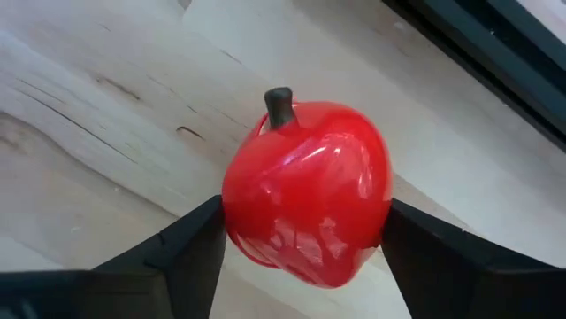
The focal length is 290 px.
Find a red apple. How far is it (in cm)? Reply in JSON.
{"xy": [304, 204], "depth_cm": 8.2}
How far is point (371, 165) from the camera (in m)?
0.084
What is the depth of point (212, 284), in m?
0.086
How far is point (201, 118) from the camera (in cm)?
12.7
